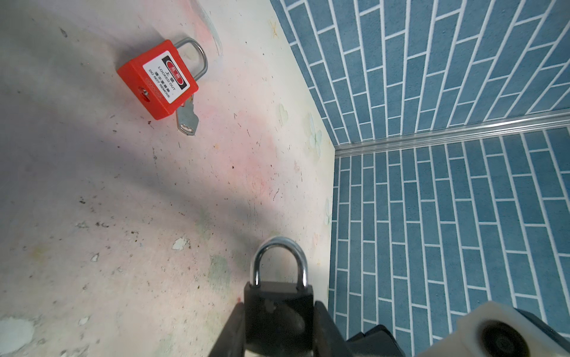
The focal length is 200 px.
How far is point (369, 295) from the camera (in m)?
0.605
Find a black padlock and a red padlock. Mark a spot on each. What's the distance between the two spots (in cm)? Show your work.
Black padlock: at (278, 304), depth ~ 8.6 cm
Red padlock: at (157, 76), depth ~ 15.2 cm
Difference in the image plane ~ 15.8 cm
Depth difference = 15.2 - 8.6 = 6.6 cm
Distance = sqrt(difference in the image plane**2 + depth difference**2) = sqrt(15.8**2 + 6.6**2) = 17.1 cm
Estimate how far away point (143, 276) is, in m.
0.157
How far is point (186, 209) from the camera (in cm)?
19.2
